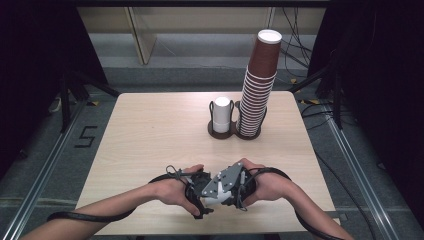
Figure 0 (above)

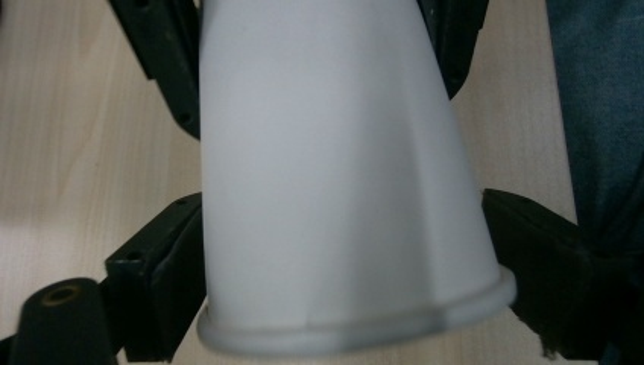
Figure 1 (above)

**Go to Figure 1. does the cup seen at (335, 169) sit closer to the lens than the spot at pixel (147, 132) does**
Yes.

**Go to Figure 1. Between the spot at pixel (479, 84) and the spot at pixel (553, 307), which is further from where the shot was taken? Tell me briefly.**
My answer is the spot at pixel (479, 84).

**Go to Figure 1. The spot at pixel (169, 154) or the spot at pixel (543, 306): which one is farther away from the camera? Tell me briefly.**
The spot at pixel (169, 154) is farther.

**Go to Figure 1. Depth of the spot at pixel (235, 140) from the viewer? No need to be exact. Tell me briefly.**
The spot at pixel (235, 140) sits about 66 mm away.

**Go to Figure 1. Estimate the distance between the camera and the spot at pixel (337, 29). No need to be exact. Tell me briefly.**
I'd say 66 mm.

